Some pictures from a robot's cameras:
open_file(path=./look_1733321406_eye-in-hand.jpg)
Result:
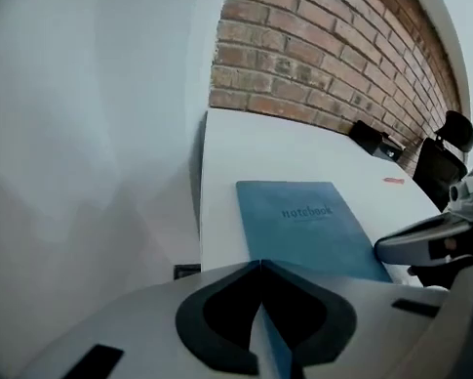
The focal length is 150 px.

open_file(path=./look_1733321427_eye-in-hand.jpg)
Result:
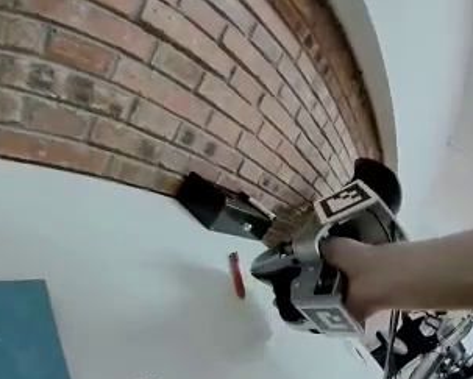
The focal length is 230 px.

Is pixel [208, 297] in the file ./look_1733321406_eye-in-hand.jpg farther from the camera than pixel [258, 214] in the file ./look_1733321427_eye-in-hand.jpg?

no

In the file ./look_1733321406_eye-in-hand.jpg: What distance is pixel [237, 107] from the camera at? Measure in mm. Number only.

398

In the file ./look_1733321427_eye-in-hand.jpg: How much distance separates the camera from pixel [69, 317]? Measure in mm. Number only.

126

